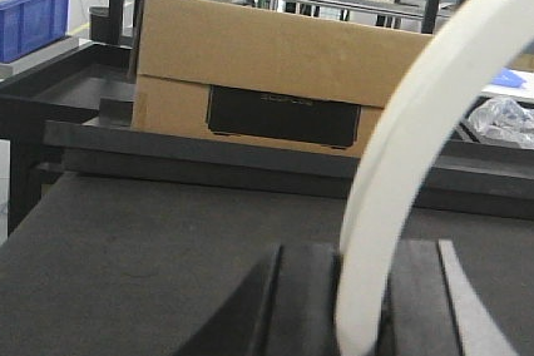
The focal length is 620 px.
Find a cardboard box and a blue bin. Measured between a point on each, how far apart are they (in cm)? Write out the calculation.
Cardboard box: at (228, 72), depth ~ 95.7 cm
Blue bin: at (25, 14), depth ~ 152.8 cm
Gap across the image ~ 62.3 cm
Depth gap = 152.8 - 95.7 = 57.1 cm
Straight-line distance = sqrt(gap across the image**2 + depth gap**2) = sqrt(62.3**2 + 57.1**2) = 84.5 cm
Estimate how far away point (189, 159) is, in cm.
95.6
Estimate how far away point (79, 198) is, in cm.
88.8
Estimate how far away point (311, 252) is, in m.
0.102
